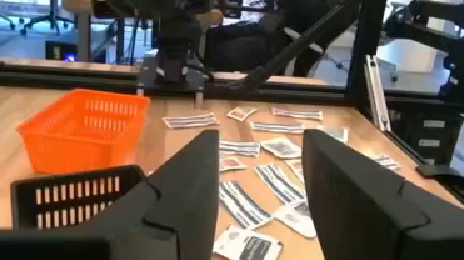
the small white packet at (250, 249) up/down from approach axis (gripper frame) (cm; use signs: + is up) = -22.1
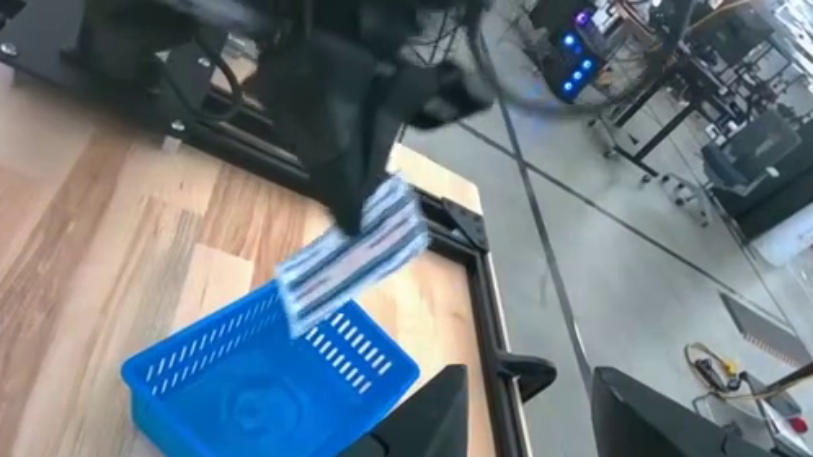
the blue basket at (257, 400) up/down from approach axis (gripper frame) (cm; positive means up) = -13.3
